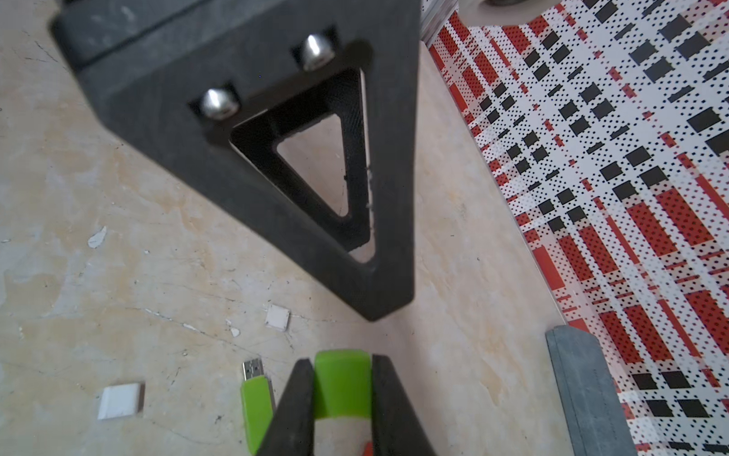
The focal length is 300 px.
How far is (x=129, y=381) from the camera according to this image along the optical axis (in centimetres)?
18.9

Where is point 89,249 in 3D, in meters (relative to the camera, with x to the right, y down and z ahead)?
(-0.198, 0.014, 0.204)

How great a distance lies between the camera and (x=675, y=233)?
1.395 feet

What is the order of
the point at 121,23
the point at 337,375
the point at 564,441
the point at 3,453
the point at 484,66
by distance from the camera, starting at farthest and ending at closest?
the point at 484,66 > the point at 564,441 > the point at 3,453 > the point at 337,375 > the point at 121,23

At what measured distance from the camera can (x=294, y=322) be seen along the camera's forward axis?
0.866 feet

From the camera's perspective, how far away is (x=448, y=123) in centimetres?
56.6

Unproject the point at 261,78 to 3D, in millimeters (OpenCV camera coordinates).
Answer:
(-19, -26, 55)

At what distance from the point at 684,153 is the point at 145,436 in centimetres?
61.8

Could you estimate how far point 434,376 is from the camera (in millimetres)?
319

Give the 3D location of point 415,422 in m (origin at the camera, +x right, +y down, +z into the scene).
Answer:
(0.011, 0.041, 0.072)

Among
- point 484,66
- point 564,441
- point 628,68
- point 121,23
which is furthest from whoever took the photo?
point 484,66

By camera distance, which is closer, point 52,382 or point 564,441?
point 52,382

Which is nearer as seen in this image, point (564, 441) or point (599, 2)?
point (564, 441)

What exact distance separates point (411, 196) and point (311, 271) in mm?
31

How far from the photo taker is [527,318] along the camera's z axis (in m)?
0.438

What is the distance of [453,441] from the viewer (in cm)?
30.1

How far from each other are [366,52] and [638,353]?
59.1 cm

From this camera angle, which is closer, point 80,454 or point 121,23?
point 121,23

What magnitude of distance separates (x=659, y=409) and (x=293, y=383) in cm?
58.5

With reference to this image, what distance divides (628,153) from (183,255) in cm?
57.3

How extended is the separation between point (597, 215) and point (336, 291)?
1.790 feet

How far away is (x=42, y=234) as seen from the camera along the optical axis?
19.2cm

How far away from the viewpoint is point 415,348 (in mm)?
321
